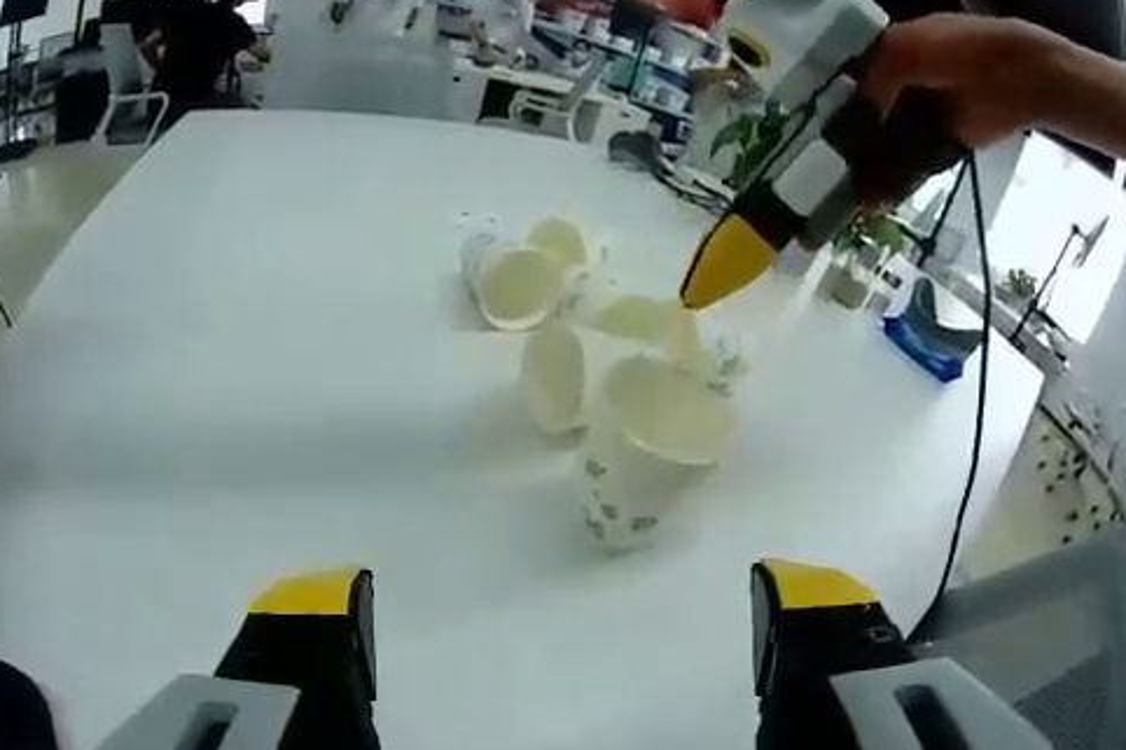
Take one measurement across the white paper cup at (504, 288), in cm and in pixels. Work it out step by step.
Actual size ≈ 6.9 cm
Endpoints: (490, 326), (522, 245)
Size in pixels = √((522 − 490)² + (326 − 245)²) = 87 px
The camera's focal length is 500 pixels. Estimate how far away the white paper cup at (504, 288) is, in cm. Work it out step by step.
Depth = focal length × actual size / size in pixels = 500 × 6.9 / 87 = 39.7 cm
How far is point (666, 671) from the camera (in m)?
0.206
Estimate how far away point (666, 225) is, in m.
0.817
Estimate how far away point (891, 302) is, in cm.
78.7
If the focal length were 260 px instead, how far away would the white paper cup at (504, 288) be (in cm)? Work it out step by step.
Depth = focal length × actual size / size in pixels = 260 × 6.9 / 87 = 20.6 cm
